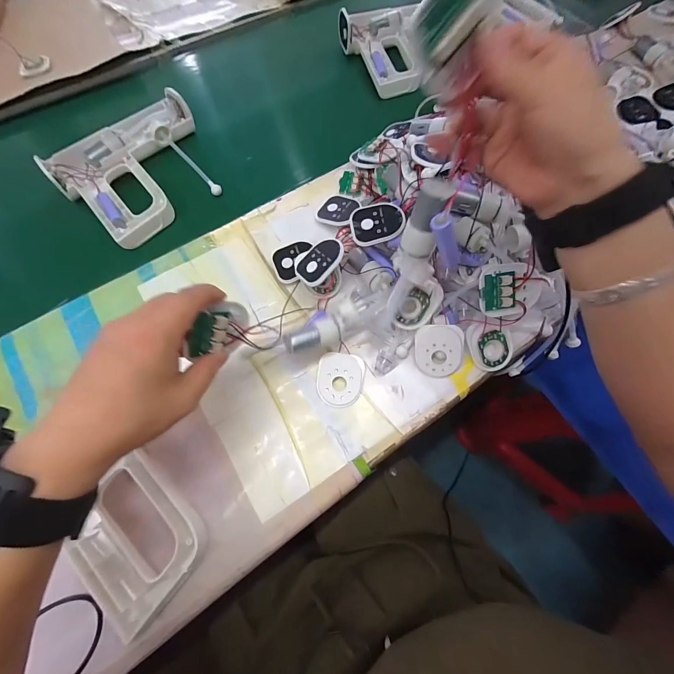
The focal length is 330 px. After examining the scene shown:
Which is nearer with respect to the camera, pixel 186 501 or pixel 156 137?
pixel 186 501

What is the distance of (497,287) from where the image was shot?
30.9 cm

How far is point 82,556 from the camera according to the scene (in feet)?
0.892

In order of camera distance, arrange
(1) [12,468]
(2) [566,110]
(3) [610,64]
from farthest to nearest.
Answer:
(3) [610,64], (2) [566,110], (1) [12,468]

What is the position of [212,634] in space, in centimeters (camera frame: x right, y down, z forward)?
(-18.0, 43.0, 47.1)

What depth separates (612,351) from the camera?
9.21 inches

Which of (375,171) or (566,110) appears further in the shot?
(375,171)

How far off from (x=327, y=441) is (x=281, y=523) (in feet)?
0.276

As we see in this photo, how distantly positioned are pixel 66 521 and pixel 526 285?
0.382m

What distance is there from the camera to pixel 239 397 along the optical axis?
0.345 meters

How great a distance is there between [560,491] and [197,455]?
90.5cm

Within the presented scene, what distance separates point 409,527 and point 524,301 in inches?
11.99

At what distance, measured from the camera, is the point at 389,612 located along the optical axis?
0.308 m

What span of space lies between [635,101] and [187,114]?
0.645 meters

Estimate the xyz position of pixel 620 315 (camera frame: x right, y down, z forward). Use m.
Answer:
(0.193, -0.014, 0.222)

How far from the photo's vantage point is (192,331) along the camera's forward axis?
0.764 feet

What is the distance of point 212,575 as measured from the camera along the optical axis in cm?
28.8

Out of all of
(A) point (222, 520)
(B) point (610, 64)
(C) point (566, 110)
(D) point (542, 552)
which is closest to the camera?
(C) point (566, 110)

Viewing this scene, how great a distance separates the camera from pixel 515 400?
87.7 centimetres

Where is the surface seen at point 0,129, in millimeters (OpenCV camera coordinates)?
(-592, -364, 573)

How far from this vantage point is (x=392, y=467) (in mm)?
465

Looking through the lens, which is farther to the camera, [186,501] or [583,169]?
[186,501]

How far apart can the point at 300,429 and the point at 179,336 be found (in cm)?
17.2
